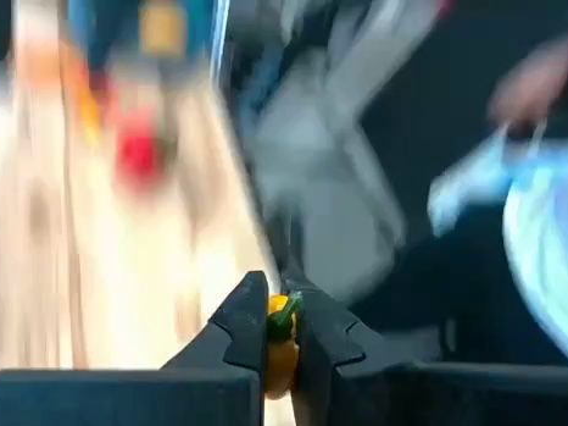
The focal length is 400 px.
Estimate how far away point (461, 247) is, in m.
0.69
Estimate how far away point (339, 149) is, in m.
2.36
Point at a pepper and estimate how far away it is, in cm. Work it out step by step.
Position in the image: (282, 304)
Edge pixels: (279, 397), (285, 295)
Size in pixels = sqrt((285 - 279)^2 + (397 - 295)^2) = 102 px
True size: about 2.3 cm
Distance from the camera = focal length * true size / size in pixels = 400 * 2.3 / 102 = 9.0 cm
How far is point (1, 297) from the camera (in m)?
0.32
